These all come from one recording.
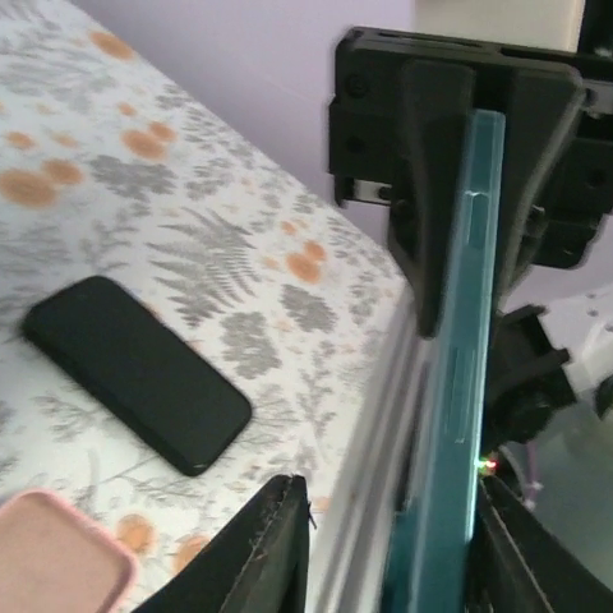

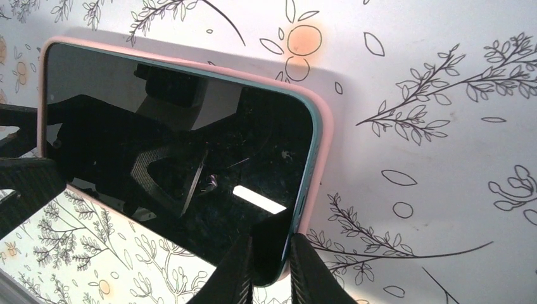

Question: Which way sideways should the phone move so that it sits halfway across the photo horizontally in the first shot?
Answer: right

